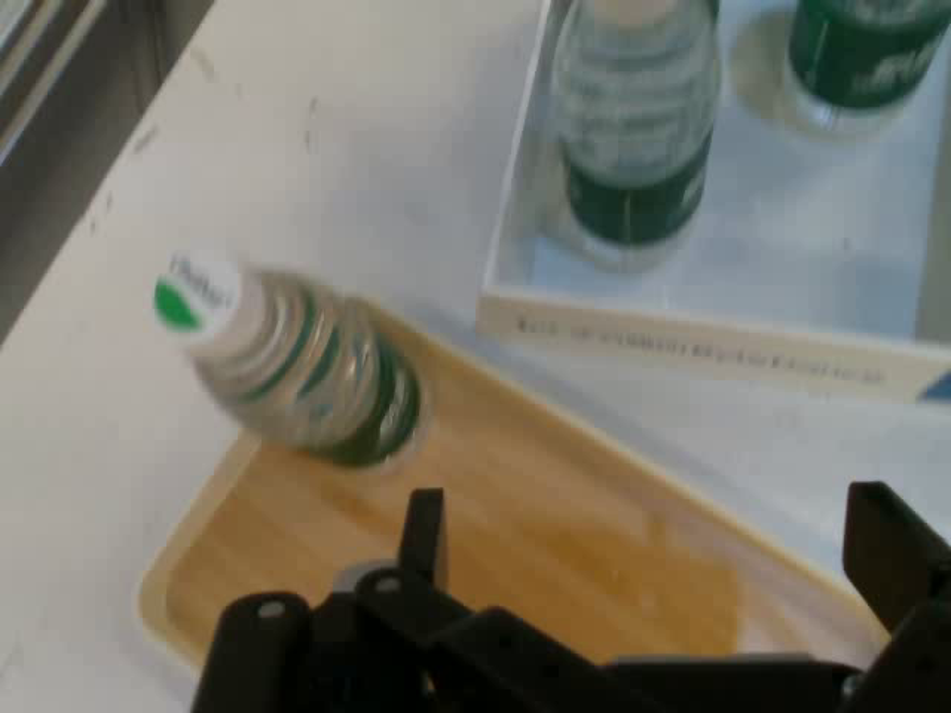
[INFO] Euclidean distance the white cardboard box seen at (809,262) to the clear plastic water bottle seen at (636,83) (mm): 158
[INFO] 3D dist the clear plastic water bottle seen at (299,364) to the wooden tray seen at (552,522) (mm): 167
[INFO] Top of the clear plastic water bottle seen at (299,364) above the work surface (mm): 192
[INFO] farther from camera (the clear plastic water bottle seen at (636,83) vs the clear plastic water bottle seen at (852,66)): clear plastic water bottle seen at (852,66)
